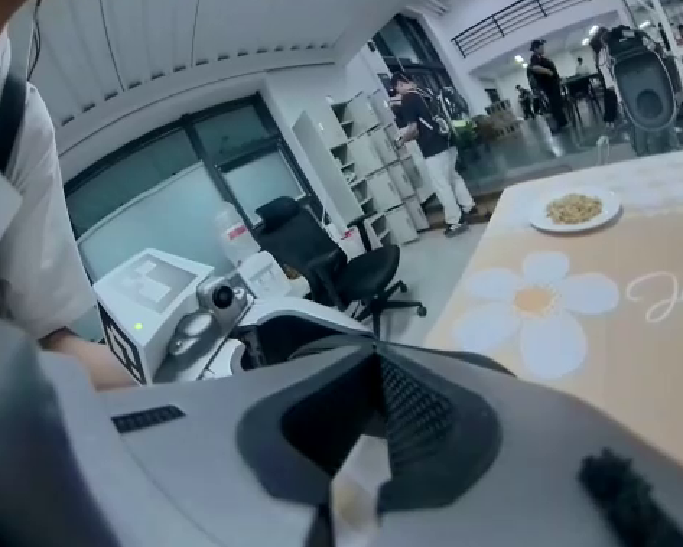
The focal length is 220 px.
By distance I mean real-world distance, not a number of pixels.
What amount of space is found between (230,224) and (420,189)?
2.158 meters

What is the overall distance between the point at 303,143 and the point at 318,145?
0.832 feet

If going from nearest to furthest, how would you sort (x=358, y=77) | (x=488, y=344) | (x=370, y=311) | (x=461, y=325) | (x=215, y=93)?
(x=488, y=344)
(x=461, y=325)
(x=370, y=311)
(x=215, y=93)
(x=358, y=77)

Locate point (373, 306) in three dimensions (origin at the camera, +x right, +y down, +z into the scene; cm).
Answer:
(22.8, 24.7, 159.4)

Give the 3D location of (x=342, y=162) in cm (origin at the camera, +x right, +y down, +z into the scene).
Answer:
(-1.3, -119.7, 217.5)

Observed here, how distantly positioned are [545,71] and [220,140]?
183.68 inches

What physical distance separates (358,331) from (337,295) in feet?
3.617

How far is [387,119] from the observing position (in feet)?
6.802

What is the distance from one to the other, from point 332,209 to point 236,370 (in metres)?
2.497

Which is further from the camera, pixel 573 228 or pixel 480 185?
pixel 480 185

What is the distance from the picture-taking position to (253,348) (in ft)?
0.593

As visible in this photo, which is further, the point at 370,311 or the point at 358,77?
the point at 358,77

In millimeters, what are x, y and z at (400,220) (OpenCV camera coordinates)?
(658, -595, 2321)

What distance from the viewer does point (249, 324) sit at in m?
0.171

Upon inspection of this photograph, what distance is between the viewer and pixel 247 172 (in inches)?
91.16

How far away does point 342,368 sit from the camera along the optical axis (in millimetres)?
92

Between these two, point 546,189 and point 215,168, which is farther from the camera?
point 215,168

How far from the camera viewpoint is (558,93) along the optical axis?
1563 mm

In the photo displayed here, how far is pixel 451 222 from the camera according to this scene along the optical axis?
1.962 metres

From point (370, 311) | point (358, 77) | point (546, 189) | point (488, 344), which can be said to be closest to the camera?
point (488, 344)

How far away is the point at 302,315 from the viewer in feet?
0.606

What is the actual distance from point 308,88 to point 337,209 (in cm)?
162.4

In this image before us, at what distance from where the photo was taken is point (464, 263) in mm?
1560
